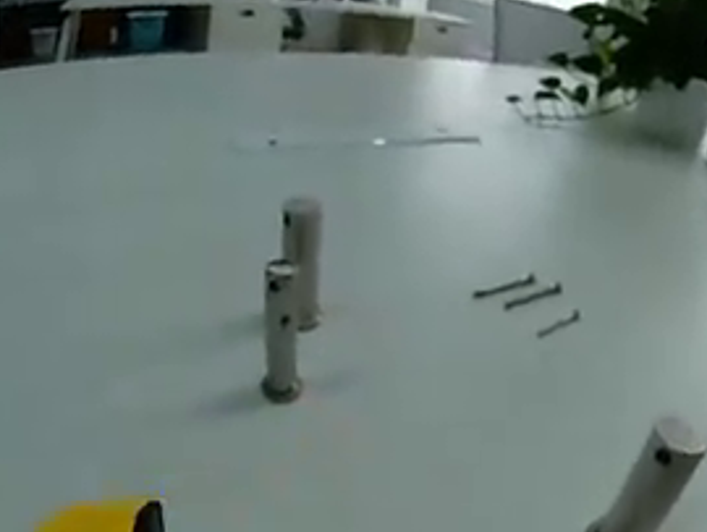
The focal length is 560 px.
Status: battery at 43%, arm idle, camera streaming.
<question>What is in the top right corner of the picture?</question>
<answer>A leafy plant</answer>
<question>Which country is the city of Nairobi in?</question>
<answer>Nairobi is in Kenya.</answer>
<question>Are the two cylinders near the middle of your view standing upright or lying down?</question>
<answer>Standing upright</answer>
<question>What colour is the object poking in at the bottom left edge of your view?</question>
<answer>Yellow and black</answer>
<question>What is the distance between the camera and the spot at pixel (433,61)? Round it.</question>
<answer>roughly 118 cm</answer>
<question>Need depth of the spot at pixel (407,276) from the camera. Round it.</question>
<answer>roughly 34 cm</answer>
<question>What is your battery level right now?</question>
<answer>43%</answer>
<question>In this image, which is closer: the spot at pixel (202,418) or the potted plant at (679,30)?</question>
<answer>the spot at pixel (202,418)</answer>
